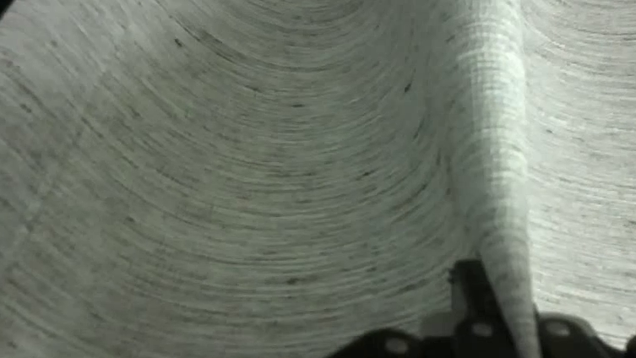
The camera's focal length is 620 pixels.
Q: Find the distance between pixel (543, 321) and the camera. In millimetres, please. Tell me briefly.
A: About 125 mm from the camera.
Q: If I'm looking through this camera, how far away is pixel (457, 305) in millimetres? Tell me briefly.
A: Roughly 143 mm.
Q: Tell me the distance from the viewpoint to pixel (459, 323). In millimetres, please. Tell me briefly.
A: The depth is 127 mm.
